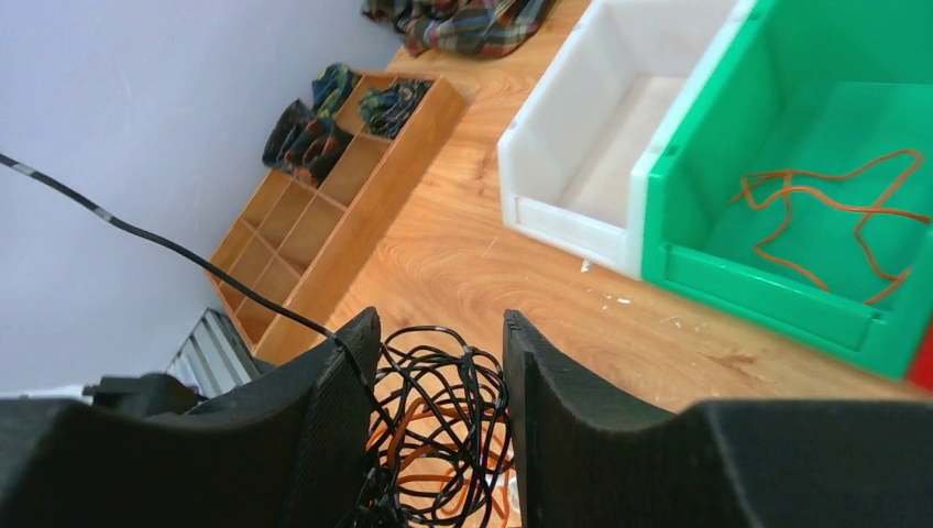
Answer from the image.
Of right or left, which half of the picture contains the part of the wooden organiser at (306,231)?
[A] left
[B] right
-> [A] left
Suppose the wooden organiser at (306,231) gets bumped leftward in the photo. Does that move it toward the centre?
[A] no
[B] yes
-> [A] no
